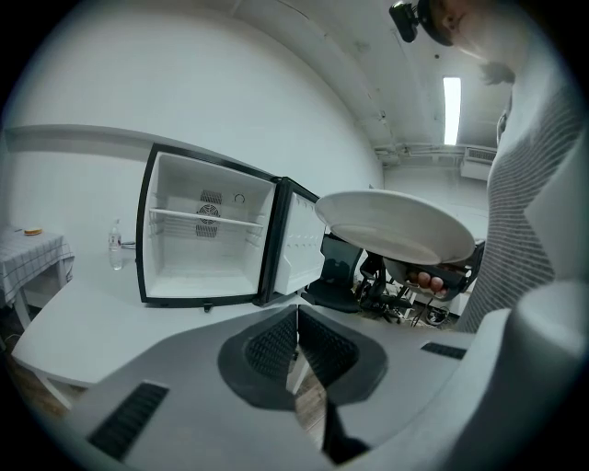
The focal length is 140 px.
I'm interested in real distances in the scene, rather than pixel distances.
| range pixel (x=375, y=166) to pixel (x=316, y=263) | 2816 millimetres |
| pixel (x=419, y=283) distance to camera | 143 millimetres |
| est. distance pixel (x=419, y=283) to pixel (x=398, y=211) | 133 millimetres |
